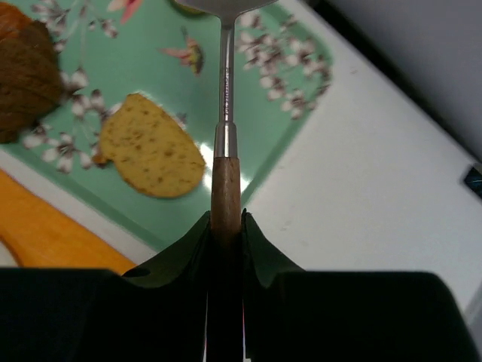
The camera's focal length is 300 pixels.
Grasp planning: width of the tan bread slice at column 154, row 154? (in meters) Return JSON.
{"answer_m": 0.077}
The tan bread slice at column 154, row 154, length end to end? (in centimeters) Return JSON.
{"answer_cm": 11.0}
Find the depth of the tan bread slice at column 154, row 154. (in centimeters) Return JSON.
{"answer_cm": 30.5}
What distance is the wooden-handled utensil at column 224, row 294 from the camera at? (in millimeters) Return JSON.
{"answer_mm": 99}
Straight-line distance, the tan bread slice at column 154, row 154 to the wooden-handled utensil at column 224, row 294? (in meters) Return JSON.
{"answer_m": 0.232}
